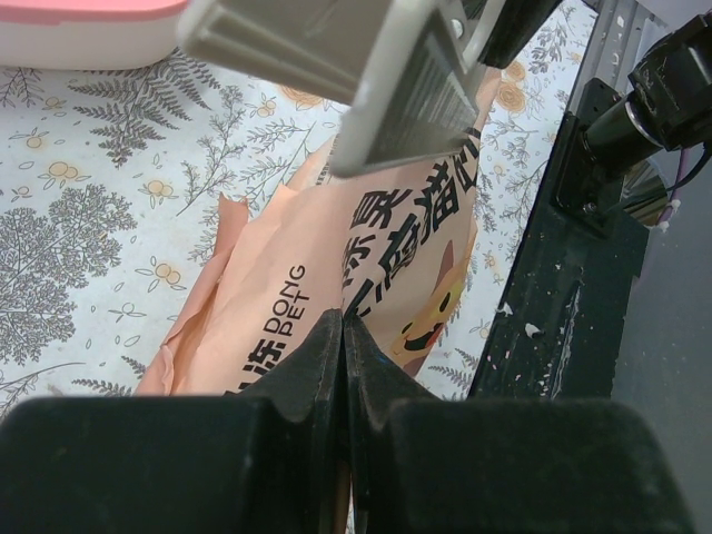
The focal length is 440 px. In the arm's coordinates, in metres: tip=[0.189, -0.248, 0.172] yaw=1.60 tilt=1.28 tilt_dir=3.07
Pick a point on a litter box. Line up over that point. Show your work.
Litter box: at (46, 33)
Going straight down, the gripper lands at: (270, 382)
Gap right in the picture ≈ -0.154 m
Gap up in the picture ≈ 0.181 m
Picture right, in the arm's axes = (cos(yaw), sin(yaw)) = (cos(1.60), sin(1.60)) = (-0.029, 1.000)
Picture up, in the arm's axes = (-sin(yaw), cos(yaw)) = (-1.000, -0.029)
Move = gap right · picture right + gap up · picture up = -0.154 · (-0.029, 1.000) + 0.181 · (-1.000, -0.029) = (-0.177, -0.159) m
Target = tip + move = (0.189, -0.248) + (-0.177, -0.159) = (0.012, -0.407) m
Length of the move = √((-0.177)² + (-0.159)²) = 0.238 m
Lined up before the move (within 0.02 m)? 0.238 ≥ 0.02, so no
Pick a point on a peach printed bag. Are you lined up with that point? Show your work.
Peach printed bag: at (376, 245)
Going straight down, the gripper lands at: (270, 382)
Gap right in the picture ≈ 0.011 m
Gap up in the picture ≈ 0.030 m
Picture right, in the arm's axes = (cos(yaw), sin(yaw)) = (cos(1.60), sin(1.60)) = (-0.029, 1.000)
Picture up, in the arm's axes = (-sin(yaw), cos(yaw)) = (-1.000, -0.029)
Move = gap right · picture right + gap up · picture up = 0.011 · (-0.029, 1.000) + 0.030 · (-1.000, -0.029) = (-0.030, 0.010) m
Target = tip + move = (0.189, -0.248) + (-0.030, 0.010) = (0.159, -0.238) m
Length of the move = √((-0.030)² + 0.010²) = 0.032 m
Lined up (within 0.02 m)? 0.032 ≥ 0.02, so no
